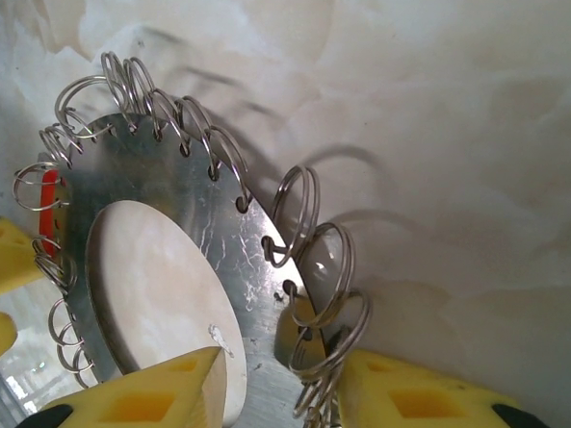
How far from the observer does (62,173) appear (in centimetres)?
15.0

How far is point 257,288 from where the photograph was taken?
0.10 m

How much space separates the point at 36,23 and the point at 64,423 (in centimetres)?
15.8

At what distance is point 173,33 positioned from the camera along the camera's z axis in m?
0.11

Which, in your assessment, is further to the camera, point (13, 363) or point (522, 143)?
point (13, 363)

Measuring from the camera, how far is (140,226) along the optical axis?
5.29 inches

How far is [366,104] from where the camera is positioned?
7.7 centimetres

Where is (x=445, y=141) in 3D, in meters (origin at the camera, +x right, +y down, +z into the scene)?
(0.029, -0.013, 0.070)

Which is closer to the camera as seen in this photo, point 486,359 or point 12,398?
point 486,359

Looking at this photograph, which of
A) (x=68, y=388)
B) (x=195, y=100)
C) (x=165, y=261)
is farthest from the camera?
(x=68, y=388)

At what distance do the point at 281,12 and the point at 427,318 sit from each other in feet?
0.24

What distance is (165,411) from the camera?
0.232 ft

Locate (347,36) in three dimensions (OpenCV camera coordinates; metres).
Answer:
(0.012, -0.036, 0.077)

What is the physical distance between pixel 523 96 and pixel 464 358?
50 millimetres

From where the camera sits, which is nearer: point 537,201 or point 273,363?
point 537,201

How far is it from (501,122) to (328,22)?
0.04m

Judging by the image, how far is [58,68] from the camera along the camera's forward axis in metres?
0.15

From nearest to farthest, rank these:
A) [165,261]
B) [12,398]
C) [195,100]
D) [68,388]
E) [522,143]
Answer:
1. [522,143]
2. [195,100]
3. [165,261]
4. [68,388]
5. [12,398]

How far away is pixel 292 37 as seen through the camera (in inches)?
3.31

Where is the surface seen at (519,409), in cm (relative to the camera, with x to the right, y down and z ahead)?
(3.9, 3.3, 6.2)

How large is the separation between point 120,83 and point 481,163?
106 mm

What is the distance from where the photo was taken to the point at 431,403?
0.230ft

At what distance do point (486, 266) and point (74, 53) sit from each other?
151 mm
